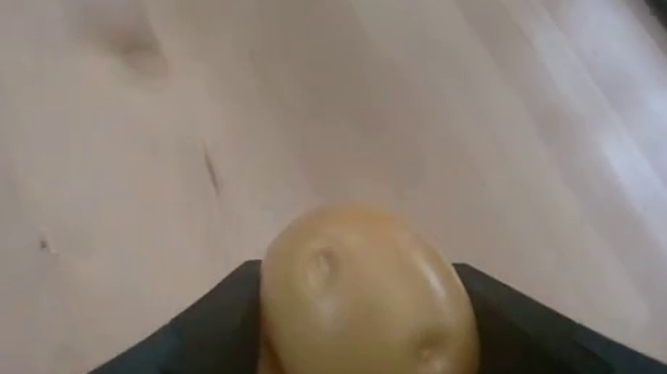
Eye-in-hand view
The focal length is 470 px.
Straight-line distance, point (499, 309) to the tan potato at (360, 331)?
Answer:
1 inch
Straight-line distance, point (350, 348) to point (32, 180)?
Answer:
9 inches
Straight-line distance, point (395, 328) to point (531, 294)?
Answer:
10 inches
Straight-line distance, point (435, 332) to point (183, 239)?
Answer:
7 inches
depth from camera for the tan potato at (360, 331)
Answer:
3 inches
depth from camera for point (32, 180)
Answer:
9 inches
